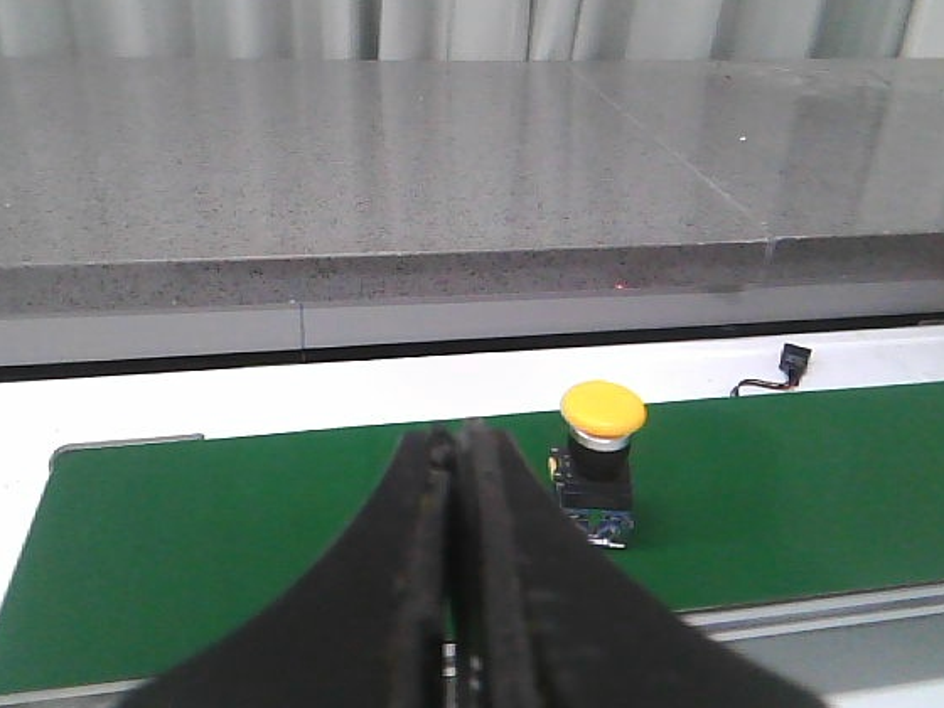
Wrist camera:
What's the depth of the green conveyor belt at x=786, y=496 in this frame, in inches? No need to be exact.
17 in
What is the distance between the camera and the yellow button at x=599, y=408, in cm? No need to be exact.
38 cm
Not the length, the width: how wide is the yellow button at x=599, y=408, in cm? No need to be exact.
4 cm
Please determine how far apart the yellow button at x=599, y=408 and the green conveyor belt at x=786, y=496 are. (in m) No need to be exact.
0.13 m
